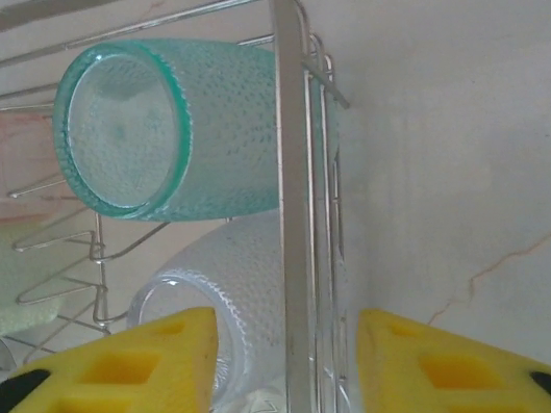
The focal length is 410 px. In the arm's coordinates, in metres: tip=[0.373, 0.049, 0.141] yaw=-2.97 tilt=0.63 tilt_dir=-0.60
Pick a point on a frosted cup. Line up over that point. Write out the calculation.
Frosted cup: at (221, 295)
Going straight down, the gripper lands at: (404, 238)
Gap right in the picture ~ -0.039 m
Gap up in the picture ~ -0.007 m
Picture right, in the arm's axes = (cos(yaw), sin(yaw)) = (cos(-2.97), sin(-2.97)) = (-0.985, -0.171)
Picture up, in the arm's axes = (-sin(yaw), cos(yaw)) = (0.171, -0.985)
Move = gap right * picture right + gap up * picture up = -0.039 * (-0.985, -0.171) + (-0.007) * (0.171, -0.985) = (0.037, 0.014) m
Goal = tip + move = (0.373, 0.049) + (0.037, 0.014) = (0.410, 0.063) m
Length of the move = sqrt(0.037**2 + 0.014**2) = 0.040 m
Already lined up (within 0.02 m)? 0.040 >= 0.02, so no
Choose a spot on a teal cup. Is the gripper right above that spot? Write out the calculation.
Teal cup: at (179, 129)
Going straight down, the gripper lands at: (404, 238)
Gap right in the picture ~ -0.036 m
Gap up in the picture ~ 0.047 m
Picture right, in the arm's axes = (cos(yaw), sin(yaw)) = (cos(-2.97), sin(-2.97)) = (-0.985, -0.171)
Picture up, in the arm's axes = (-sin(yaw), cos(yaw)) = (0.171, -0.985)
Move = gap right * picture right + gap up * picture up = -0.036 * (-0.985, -0.171) + 0.047 * (0.171, -0.985) = (0.043, -0.040) m
Goal = tip + move = (0.373, 0.049) + (0.043, -0.040) = (0.416, 0.009) m
Length of the move = sqrt(0.043**2 + (-0.040)**2) = 0.059 m
Lined up (within 0.02 m)? 0.059 >= 0.02, so no
